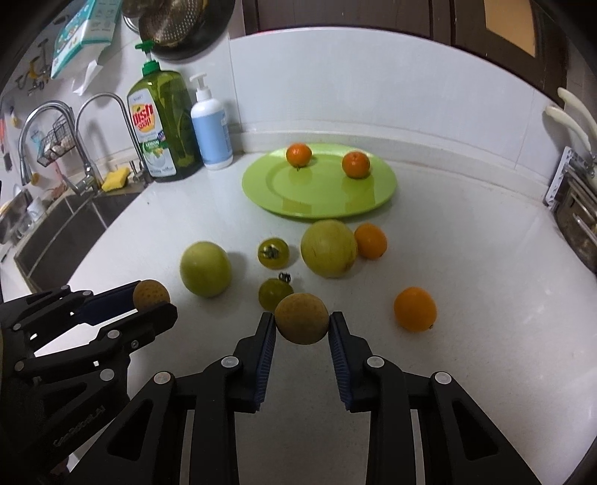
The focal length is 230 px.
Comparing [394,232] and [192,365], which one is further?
[394,232]

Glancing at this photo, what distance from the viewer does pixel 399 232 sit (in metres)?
0.251

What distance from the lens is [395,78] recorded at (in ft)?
0.912

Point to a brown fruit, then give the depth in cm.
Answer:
(150, 293), 12.6 cm

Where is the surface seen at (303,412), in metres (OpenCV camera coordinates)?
(0.001, 0.109, 0.135)

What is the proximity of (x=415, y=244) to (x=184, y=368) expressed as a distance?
0.262 meters

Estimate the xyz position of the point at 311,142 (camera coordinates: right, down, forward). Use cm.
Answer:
(1.9, -21.5, 39.6)

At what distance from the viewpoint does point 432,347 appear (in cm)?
15.7

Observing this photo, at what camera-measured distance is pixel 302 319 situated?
0.361ft

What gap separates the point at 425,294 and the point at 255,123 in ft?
1.389

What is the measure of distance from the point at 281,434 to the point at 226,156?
41.8 cm

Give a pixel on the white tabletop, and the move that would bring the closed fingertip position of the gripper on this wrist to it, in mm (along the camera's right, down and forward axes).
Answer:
(484, 262), offset (218, -30, 83)

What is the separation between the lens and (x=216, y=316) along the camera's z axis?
19.1 cm

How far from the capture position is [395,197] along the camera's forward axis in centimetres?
29.9

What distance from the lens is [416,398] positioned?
6.1 centimetres

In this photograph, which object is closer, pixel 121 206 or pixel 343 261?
pixel 343 261

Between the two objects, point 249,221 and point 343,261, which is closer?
point 343,261

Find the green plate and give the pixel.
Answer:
[317, 205]

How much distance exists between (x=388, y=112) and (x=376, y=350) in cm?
38.2

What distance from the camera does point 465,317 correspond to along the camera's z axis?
0.560ft
